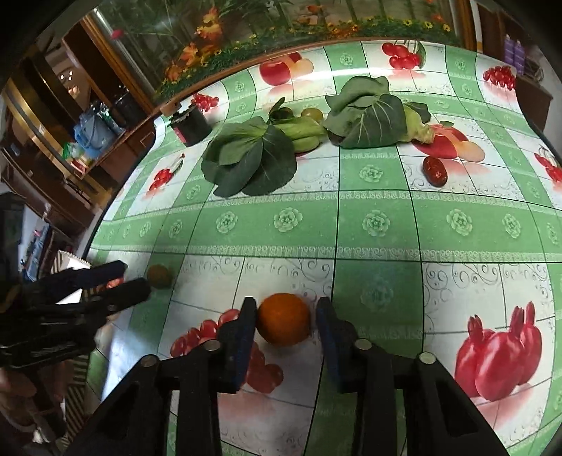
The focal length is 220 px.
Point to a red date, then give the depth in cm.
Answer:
(434,169), 13.3 cm

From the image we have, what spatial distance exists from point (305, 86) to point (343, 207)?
25.7 cm

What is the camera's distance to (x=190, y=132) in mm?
293

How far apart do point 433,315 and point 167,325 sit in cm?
20.0

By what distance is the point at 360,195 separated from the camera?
0.16m

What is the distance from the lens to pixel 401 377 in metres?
0.06

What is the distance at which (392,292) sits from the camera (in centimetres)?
11.8

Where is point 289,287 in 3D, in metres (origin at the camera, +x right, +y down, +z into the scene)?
(0.004, 0.025, 0.142)

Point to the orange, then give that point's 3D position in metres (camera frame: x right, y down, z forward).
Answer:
(283, 319), at (0.000, 0.037, 0.109)

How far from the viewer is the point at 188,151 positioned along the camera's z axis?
12.21 inches

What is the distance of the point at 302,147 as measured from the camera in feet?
0.65

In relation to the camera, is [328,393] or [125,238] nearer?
[328,393]

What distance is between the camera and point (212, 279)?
6.54 inches

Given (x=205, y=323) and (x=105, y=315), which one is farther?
(x=205, y=323)

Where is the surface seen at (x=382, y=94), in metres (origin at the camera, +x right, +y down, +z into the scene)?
(0.092, -0.143, 0.145)

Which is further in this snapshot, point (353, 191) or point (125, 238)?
point (125, 238)

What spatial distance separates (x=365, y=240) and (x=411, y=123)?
4.81 inches

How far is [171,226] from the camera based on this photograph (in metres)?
0.22

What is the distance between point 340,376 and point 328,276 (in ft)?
0.26
